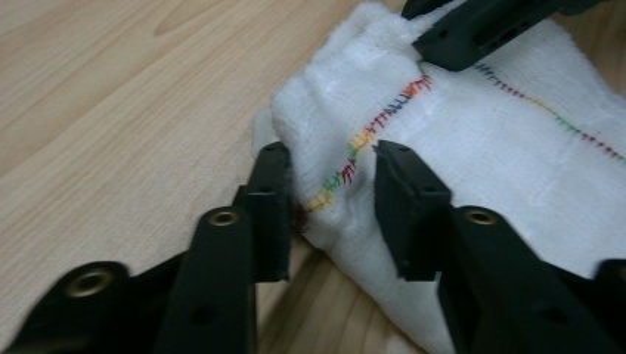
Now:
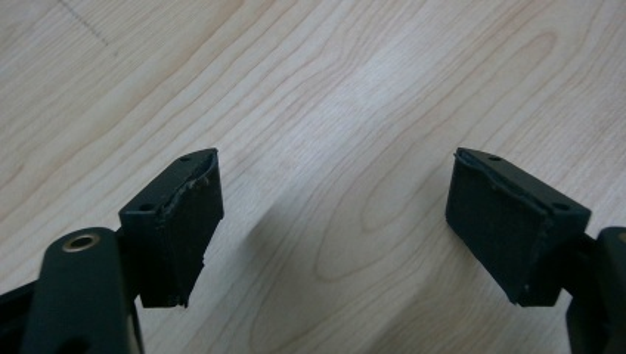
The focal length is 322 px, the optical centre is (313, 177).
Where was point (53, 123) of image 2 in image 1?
out of view
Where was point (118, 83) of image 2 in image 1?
out of view
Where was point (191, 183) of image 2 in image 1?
on the gripper
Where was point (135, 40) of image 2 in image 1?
out of view
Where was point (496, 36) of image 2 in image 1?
out of view
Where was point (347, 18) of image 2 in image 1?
out of view
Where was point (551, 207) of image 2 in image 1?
on the gripper
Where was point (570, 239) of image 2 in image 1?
on the gripper
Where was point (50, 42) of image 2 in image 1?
out of view
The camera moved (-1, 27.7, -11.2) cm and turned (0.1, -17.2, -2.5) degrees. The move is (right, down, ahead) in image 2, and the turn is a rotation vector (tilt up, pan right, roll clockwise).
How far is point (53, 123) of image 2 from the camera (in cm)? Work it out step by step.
In image 1: out of view, so can't triangulate
Depth by eye ≈ 14.9 cm
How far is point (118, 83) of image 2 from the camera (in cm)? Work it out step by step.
In image 1: out of view, so can't triangulate
Depth by eye ≈ 15.2 cm
